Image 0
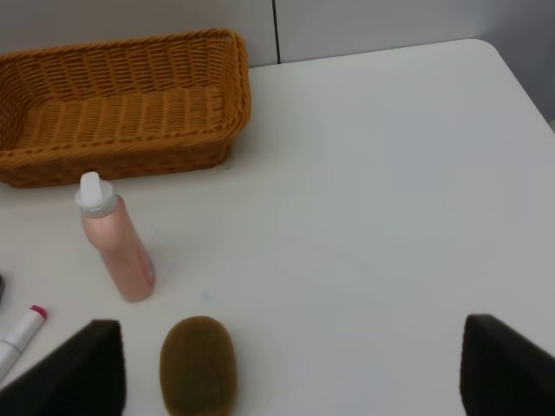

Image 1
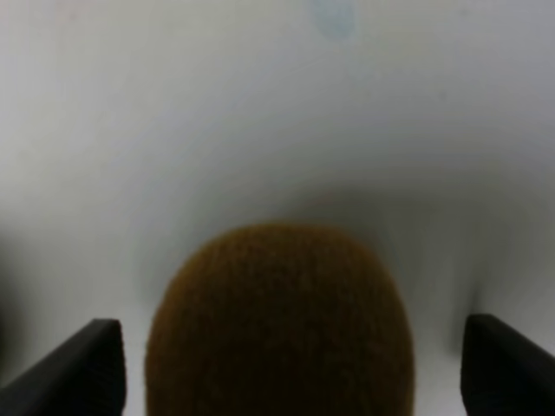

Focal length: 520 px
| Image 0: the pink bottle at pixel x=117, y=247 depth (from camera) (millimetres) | 388 |
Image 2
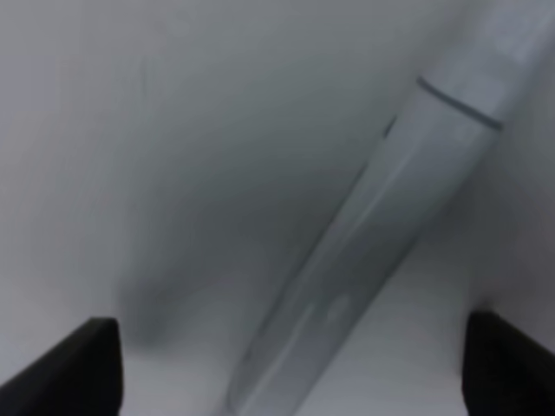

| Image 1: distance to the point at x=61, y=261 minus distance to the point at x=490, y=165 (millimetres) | 25 |
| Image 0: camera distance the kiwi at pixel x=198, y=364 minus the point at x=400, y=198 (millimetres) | -129 |
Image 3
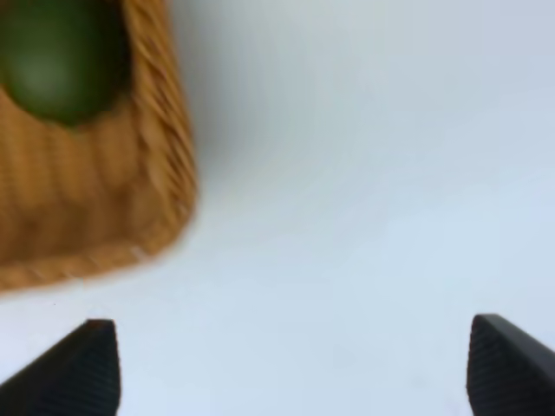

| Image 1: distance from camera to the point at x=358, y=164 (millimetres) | 133 |
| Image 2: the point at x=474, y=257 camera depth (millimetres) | 120 |
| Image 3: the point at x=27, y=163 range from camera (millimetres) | 283 |
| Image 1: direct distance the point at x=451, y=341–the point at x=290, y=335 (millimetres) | 64 |
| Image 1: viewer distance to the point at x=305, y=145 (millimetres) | 133 |
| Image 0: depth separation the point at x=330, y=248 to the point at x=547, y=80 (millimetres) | 261 |
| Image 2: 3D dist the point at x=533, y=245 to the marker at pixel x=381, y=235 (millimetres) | 34 |
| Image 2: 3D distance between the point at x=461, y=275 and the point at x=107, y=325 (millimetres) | 80 |
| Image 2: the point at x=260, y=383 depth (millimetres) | 136 |
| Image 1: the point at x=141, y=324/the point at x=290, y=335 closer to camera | point at x=290, y=335 |
